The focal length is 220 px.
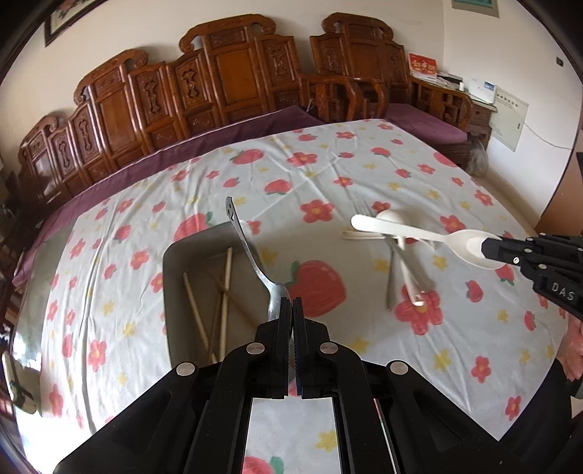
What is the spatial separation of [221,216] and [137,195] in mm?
306

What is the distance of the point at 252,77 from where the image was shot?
921mm

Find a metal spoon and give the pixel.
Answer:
(277, 294)

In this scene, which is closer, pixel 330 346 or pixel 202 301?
pixel 330 346

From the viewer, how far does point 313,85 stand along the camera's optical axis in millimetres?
869

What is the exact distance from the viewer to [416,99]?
3.627 ft

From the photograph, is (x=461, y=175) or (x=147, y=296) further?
(x=461, y=175)

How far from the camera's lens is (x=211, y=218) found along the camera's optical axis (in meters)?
0.373

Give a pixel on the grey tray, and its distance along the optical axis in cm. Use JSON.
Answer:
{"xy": [171, 291], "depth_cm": 23.8}

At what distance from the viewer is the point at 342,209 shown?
0.357 meters

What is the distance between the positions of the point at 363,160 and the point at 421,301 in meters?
0.345

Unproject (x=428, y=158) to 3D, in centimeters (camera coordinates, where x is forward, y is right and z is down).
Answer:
(46.0, 35.0, -23.0)

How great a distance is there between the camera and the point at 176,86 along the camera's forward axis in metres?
0.831

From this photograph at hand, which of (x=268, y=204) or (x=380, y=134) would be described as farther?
(x=380, y=134)

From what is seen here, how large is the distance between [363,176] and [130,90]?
1.269 m

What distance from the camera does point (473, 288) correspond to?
23.7 centimetres

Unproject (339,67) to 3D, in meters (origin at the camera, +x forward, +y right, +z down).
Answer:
(0.985, 0.285, -1.068)

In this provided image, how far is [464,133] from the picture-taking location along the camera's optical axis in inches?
31.76

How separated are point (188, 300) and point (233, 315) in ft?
0.222
